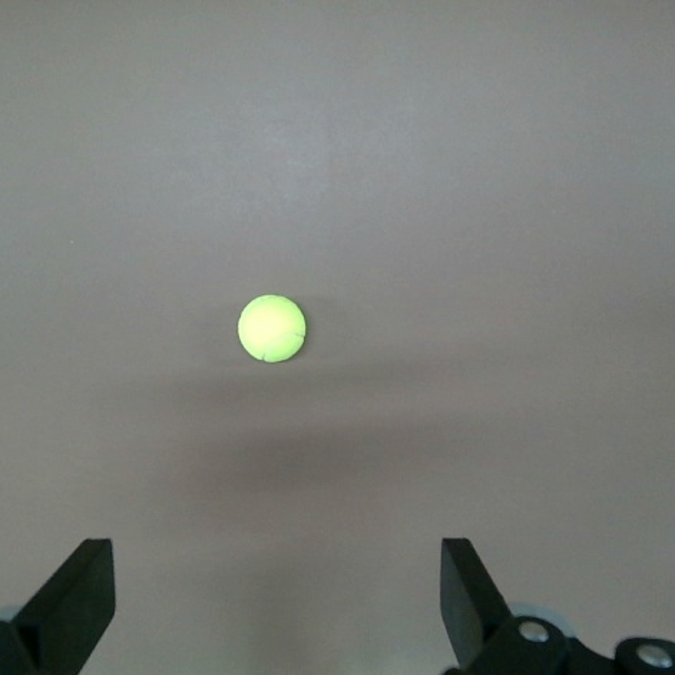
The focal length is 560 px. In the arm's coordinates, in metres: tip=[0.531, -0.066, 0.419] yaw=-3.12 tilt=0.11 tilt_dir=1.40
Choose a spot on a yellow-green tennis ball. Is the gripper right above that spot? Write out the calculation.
Yellow-green tennis ball: pixel (273, 324)
Where the gripper would land: (312, 316)
Error right in the image ≈ -0.036 m
Error up in the image ≈ 0.002 m
Image right, in the arm's axes = (cos(yaw), sin(yaw)) = (cos(-3.12), sin(-3.12)) = (-1.000, -0.022)
Image up, in the arm's axes = (-sin(yaw), cos(yaw)) = (0.022, -1.000)
Move = error right · image right + error up · image up = -0.036 · (-1.000, -0.022) + 0.002 · (0.022, -1.000) = (0.036, -0.001) m
Target = tip + move = (0.531, -0.066) + (0.036, -0.001) = (0.567, -0.067) m
Length of the move = √(0.036² + (-0.001)²) = 0.036 m
Lined up (within 0.02 m)? 0.036 ≥ 0.02, so no
